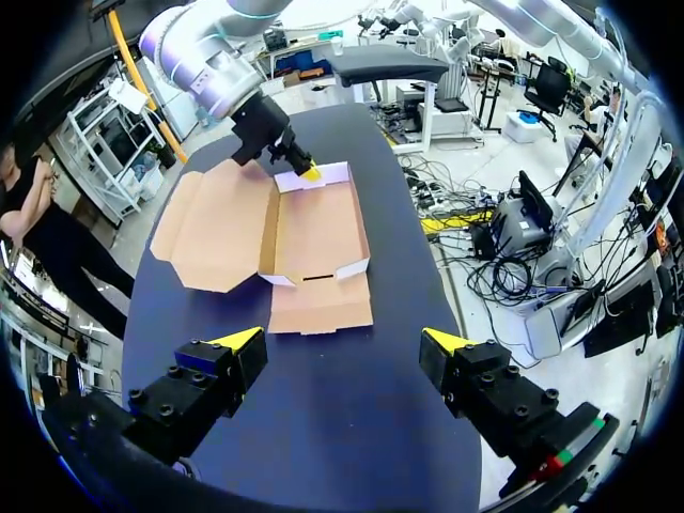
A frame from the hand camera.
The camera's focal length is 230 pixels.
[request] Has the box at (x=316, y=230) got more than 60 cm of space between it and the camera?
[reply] No
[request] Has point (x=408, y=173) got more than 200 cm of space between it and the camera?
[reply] No
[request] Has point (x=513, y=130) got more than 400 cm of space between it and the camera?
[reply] No
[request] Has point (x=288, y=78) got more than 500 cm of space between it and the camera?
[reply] No
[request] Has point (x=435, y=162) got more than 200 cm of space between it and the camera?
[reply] No
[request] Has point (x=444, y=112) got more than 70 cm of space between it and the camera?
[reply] Yes
